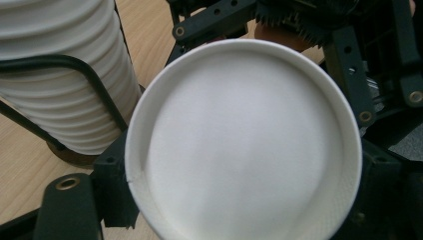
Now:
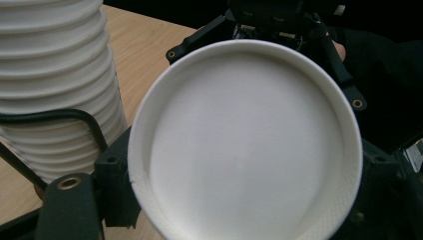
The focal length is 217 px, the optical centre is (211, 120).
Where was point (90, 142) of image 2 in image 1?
[91, 96]
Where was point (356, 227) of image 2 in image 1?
on the gripper
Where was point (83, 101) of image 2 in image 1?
[75, 45]
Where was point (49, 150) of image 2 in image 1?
[47, 104]
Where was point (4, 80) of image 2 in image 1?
out of view
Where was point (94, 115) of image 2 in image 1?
[92, 64]
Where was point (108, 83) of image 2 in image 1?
[105, 22]
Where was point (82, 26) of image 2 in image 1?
out of view
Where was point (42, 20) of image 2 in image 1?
out of view
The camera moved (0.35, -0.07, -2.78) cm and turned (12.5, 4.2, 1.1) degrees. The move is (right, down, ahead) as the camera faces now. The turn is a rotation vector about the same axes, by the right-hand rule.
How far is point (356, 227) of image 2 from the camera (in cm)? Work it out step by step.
In image 1: it moves with the camera, so can't triangulate
Depth ≈ 7.2 cm
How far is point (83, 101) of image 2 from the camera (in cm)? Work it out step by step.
In image 1: (75, 45)
Lens distortion: small
Corrected for the turn = (75, 45) rotated by (-12.5, -4.2, -1.1) degrees = (58, 95)
Parallax in x = 58 - 83 = -25 px
Pixels from centre = 58 - 211 = -153 px
Depth = (focal length · move right - pixels from centre · move ahead) / parallax = (217 · 0.35 - (-153) · (-2.78)) / (-25) = (75.95 - 425.34) / (-25) = -349.39 / (-25) = 14.0 cm
